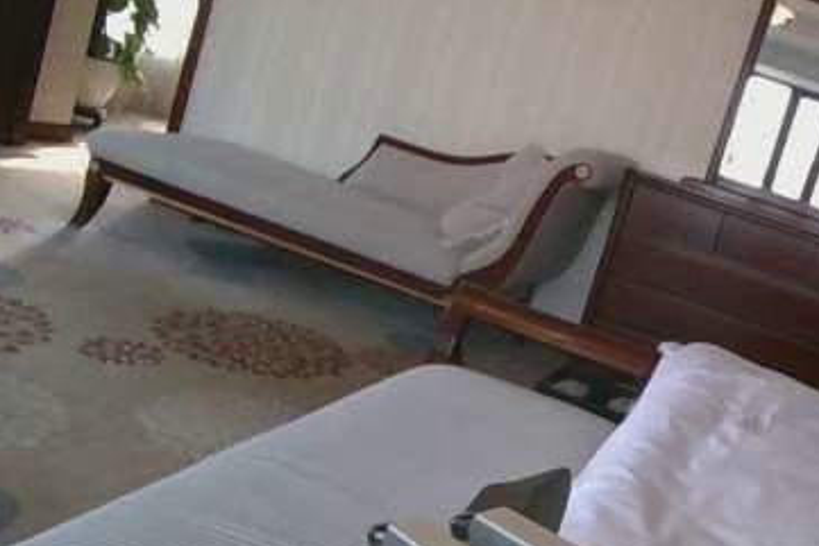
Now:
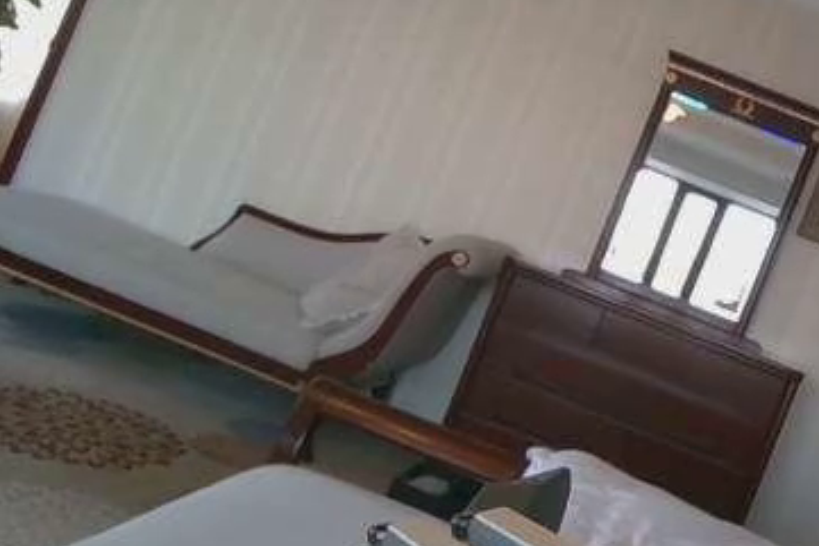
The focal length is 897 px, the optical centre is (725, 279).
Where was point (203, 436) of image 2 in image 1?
[366, 349]
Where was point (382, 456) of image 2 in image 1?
[527, 357]
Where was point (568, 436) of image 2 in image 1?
[697, 332]
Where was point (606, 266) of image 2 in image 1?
[724, 172]
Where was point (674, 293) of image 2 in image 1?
[794, 195]
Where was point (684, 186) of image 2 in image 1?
[796, 91]
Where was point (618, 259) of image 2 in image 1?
[735, 165]
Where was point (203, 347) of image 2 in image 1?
[358, 269]
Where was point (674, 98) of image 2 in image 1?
out of view
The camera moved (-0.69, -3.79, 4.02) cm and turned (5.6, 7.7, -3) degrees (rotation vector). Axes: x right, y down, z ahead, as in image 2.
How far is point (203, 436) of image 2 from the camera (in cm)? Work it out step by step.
Same point in image 1: (366, 349)
Lens distortion: small
With the camera's turn undone = (366, 349) rotated by (-5.6, -7.7, 3) degrees = (206, 422)
Shift in y = 422 - 436 = -14 px
Pixels from centre = 422 - 279 = 143 px
Depth = (focal length * move down - pixels from centre * move ahead) / shift = (897 * (-3.79) - 143 * 4.02) / (-14) = (-3399.63 - 574.86) / (-14) = -3974.49 / (-14) = 283.9 cm
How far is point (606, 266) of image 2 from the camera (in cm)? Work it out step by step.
Same point in image 1: (724, 172)
Lens distortion: small
With the camera's turn undone = (724, 172) rotated by (-5.6, -7.7, 3) degrees = (606, 257)
Shift in y = 257 - 266 = -9 px, too small to triangulate
Estimated depth: about 364.3 cm
